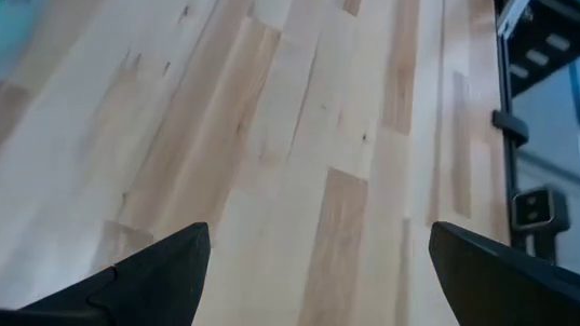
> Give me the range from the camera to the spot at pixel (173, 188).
29.9 cm or so.
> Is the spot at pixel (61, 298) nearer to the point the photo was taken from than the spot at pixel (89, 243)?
Yes.
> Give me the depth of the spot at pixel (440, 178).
That's 39.8 cm.
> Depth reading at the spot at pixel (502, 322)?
The spot at pixel (502, 322) sits about 7.4 cm away.
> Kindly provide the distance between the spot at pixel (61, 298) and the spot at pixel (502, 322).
Close to 8.9 cm.
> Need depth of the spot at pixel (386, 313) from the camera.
The spot at pixel (386, 313) sits about 31.3 cm away.
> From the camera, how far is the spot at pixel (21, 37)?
The spot at pixel (21, 37) sits about 30.1 cm away.
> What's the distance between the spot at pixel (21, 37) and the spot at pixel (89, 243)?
My estimate is 18.8 cm.
